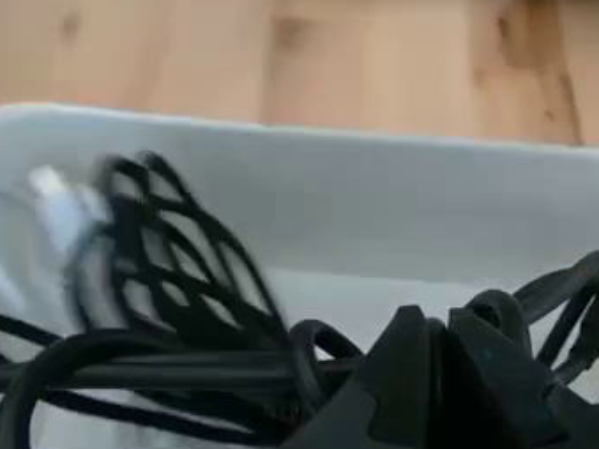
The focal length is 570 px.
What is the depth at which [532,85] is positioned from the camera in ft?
0.819

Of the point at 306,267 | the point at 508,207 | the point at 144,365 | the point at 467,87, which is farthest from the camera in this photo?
the point at 467,87

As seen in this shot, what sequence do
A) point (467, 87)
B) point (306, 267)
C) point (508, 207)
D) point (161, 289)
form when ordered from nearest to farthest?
point (161, 289), point (508, 207), point (306, 267), point (467, 87)

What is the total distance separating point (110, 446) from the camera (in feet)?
0.641

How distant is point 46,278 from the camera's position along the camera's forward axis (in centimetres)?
20.4

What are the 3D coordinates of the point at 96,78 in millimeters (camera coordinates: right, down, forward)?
(-88, -64, 268)

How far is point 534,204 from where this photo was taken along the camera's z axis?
0.182 m

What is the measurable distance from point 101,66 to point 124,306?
152 millimetres

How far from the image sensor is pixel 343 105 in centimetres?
25.1

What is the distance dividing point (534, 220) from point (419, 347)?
0.122 meters

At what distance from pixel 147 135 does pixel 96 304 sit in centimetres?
5.4

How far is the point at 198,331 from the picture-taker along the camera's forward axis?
0.151m

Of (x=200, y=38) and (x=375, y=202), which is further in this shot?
(x=200, y=38)

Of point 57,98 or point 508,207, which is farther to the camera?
point 57,98

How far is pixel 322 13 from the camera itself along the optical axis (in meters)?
0.277

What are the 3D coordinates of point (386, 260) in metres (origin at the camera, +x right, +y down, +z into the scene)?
(0.032, 0.013, 0.207)

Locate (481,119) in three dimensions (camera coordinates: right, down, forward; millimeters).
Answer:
(80, -46, 243)

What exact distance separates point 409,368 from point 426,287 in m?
0.137

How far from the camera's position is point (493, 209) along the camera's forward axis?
0.186 metres

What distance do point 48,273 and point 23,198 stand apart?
2.6cm

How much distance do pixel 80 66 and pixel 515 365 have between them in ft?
0.820

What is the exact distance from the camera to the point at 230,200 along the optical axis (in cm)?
19.9

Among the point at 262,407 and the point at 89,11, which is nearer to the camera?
the point at 262,407
